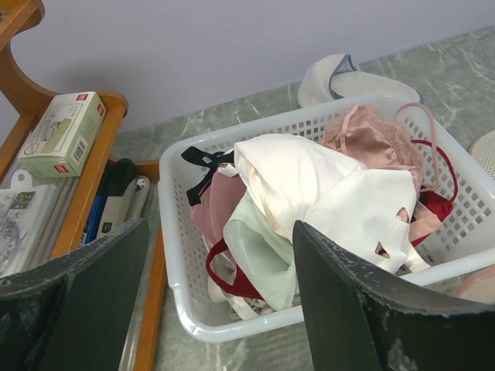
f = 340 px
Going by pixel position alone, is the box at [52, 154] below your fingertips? No.
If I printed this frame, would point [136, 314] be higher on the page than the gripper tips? No.
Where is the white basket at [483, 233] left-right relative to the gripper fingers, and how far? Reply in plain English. 268 mm to the right or so.
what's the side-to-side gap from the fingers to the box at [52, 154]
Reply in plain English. 184 mm to the left, more or less.
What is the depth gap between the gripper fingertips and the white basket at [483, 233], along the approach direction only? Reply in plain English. I'd say 103 mm.
